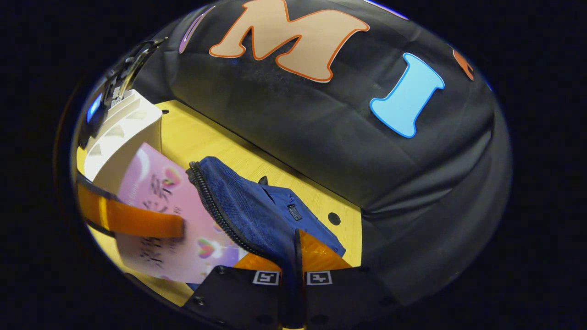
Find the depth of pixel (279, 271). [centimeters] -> About 7 centimeters
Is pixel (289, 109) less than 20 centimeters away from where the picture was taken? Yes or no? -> No
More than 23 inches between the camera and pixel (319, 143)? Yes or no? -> No
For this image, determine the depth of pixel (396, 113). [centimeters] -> About 28 centimeters
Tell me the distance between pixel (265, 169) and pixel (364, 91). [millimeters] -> About 393 millimeters
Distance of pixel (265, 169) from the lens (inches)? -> About 19 inches
